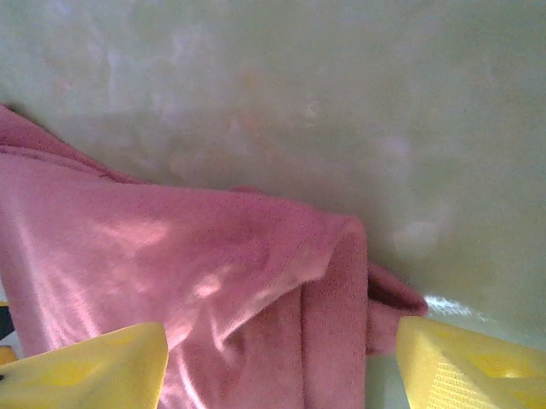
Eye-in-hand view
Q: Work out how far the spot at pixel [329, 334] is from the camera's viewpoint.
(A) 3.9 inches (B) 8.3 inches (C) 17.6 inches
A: (A) 3.9 inches
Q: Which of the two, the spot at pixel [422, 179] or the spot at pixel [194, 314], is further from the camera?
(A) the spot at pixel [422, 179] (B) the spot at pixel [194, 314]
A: (B) the spot at pixel [194, 314]
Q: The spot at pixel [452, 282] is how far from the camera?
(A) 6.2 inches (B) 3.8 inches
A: (B) 3.8 inches
